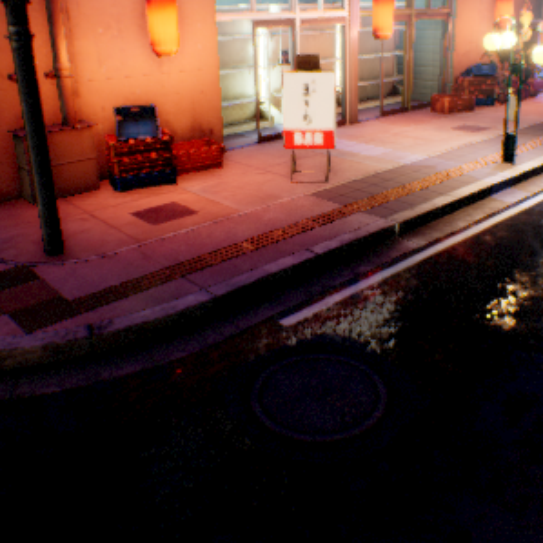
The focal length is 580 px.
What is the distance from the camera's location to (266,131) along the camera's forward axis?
41.0 feet

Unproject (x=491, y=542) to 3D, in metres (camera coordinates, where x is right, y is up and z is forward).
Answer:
(1.23, -1.47, 3.40)

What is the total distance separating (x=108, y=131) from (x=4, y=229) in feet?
8.09

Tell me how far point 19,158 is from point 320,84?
4504 mm

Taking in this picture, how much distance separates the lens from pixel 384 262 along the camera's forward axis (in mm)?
6683

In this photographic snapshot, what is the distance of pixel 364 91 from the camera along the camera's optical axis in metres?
15.4

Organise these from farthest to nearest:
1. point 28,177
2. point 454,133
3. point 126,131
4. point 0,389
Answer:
point 454,133
point 126,131
point 28,177
point 0,389

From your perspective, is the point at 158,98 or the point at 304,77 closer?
the point at 304,77

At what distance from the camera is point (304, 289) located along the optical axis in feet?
20.2

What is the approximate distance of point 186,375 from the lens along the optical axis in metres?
4.96

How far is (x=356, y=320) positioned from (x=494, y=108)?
1114 centimetres

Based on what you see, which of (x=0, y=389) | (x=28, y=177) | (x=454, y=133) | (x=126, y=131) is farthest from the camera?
(x=454, y=133)

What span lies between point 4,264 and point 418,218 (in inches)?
195

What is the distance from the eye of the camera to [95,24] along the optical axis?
848cm

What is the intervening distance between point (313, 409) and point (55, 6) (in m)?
6.55

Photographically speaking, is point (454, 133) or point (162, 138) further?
point (454, 133)

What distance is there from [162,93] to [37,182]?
3839mm

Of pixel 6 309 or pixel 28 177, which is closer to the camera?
pixel 6 309

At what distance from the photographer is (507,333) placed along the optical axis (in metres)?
5.25

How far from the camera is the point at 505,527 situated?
348cm

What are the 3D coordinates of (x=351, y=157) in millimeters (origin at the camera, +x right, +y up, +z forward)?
(1455, 2116, 10273)

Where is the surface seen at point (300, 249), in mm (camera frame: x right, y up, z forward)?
(338, 286, 6606)

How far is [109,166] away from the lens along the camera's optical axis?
8960mm
